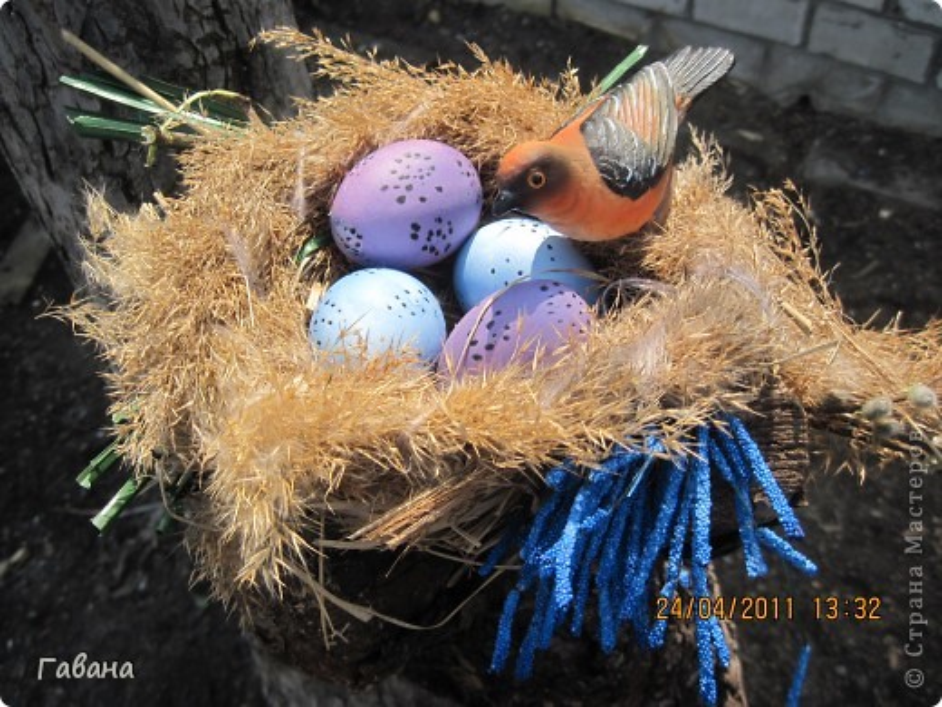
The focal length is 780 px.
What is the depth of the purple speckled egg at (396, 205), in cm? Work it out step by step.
Opposite edges: (330, 205), (482, 204)
True size ~ 5.4 cm
Apparent size = sqrt((482 - 330)**2 + (205 - 204)**2) = 152 px
Distance from the camera = focal length * true size / apparent size = 780 * 5.4 / 152 = 27.7 cm
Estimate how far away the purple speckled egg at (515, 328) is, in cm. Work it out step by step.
Opposite edges: (443, 347), (594, 312)
True size ~ 5.0 cm
Apparent size = sqrt((594 - 443)**2 + (347 - 312)**2) = 155 px
Distance from the camera = focal length * true size / apparent size = 780 * 5.0 / 155 = 25.2 cm
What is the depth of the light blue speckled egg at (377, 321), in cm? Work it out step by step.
Opposite edges: (311, 316), (447, 332)
True size ~ 4.6 cm
Apparent size = sqrt((447 - 311)**2 + (332 - 316)**2) = 137 px
Distance from the camera = focal length * true size / apparent size = 780 * 4.6 / 137 = 26.2 cm
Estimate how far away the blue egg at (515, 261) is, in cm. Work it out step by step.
Opposite edges: (452, 275), (591, 267)
True size ~ 5.0 cm
Apparent size = sqrt((591 - 452)**2 + (275 - 267)**2) = 139 px
Distance from the camera = focal length * true size / apparent size = 780 * 5.0 / 139 = 28.1 cm
